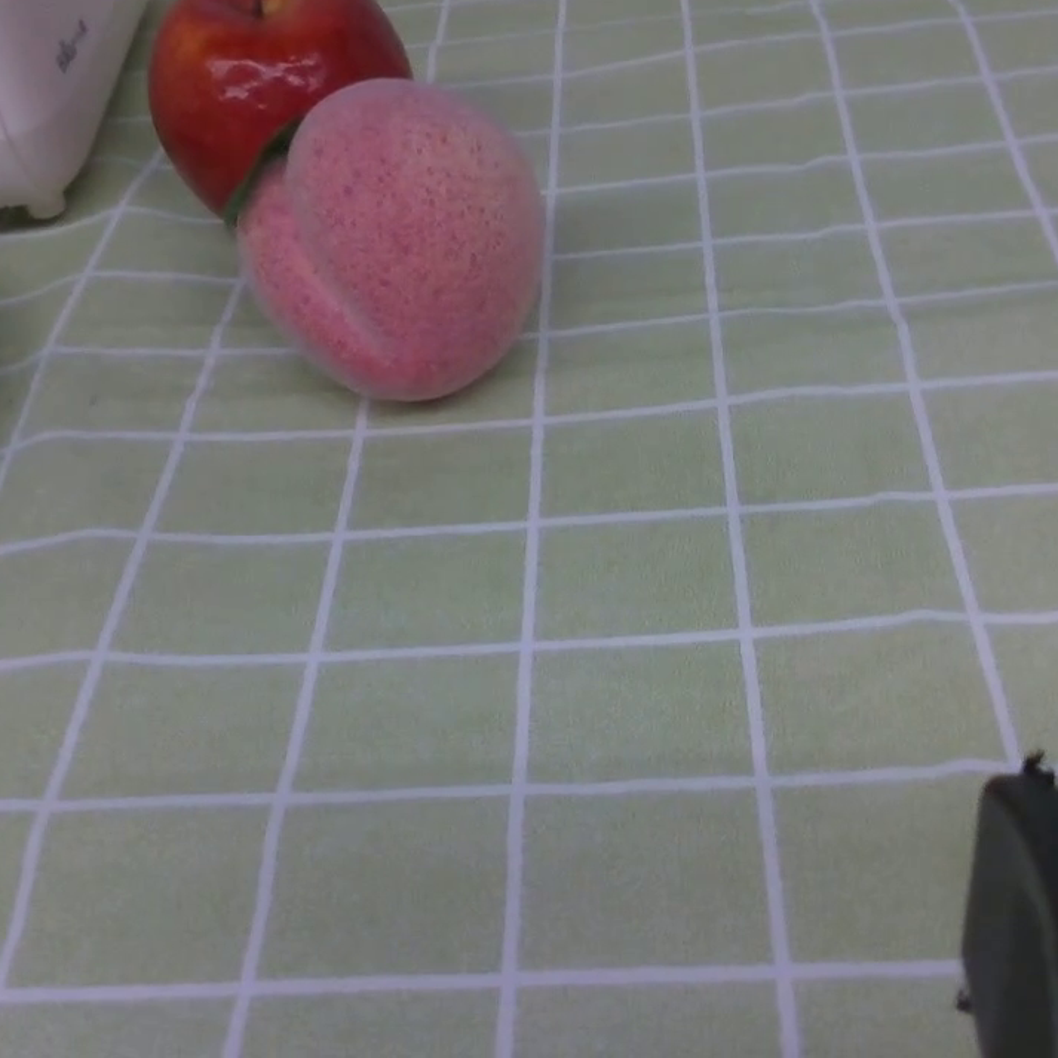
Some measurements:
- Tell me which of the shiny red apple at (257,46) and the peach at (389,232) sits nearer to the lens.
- The peach
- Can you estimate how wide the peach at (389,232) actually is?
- ~2.9 inches
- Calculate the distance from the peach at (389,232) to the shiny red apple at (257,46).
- ~4.1 inches
